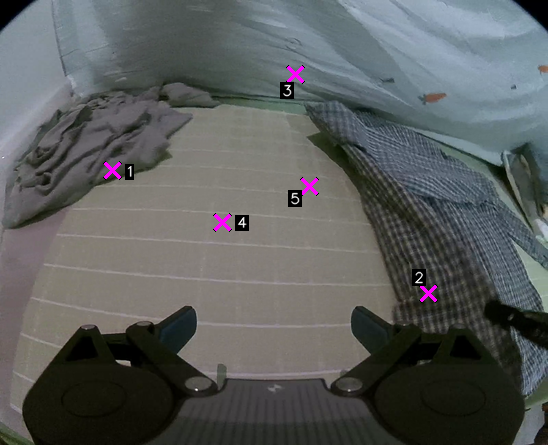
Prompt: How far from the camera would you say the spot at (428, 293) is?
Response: The depth is 24.3 centimetres.

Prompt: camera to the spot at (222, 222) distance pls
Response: 29.8 centimetres.

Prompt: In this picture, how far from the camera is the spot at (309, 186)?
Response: It's roughly 36.3 centimetres from the lens.

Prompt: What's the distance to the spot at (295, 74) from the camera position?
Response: It's roughly 44.2 centimetres from the lens.

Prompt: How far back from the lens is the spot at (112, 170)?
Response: It's roughly 30.7 centimetres from the lens.

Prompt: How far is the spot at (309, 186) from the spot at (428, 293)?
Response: Approximately 22.0 centimetres.

